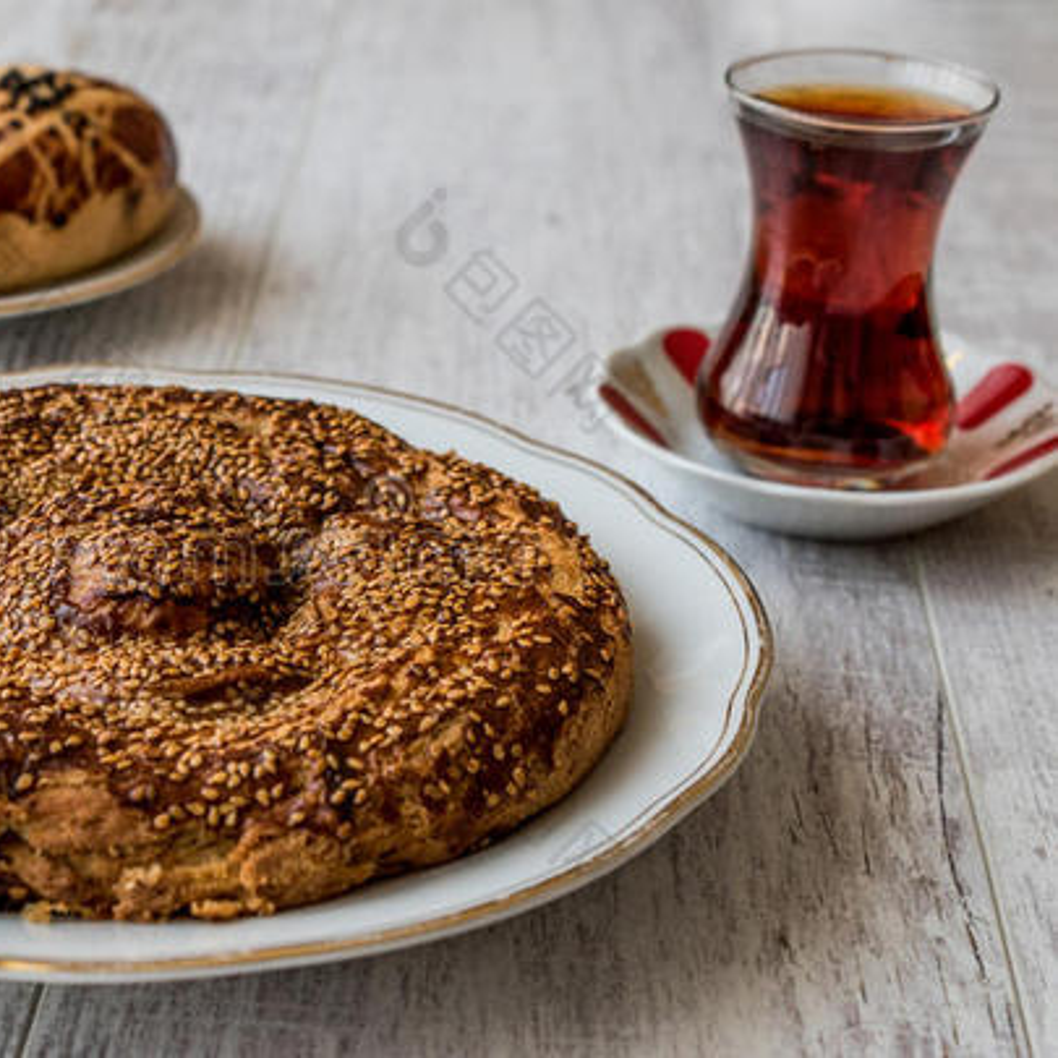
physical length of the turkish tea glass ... 0.095 meters.
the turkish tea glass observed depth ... 0.562 meters.
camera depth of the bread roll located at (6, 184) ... 0.653 meters.
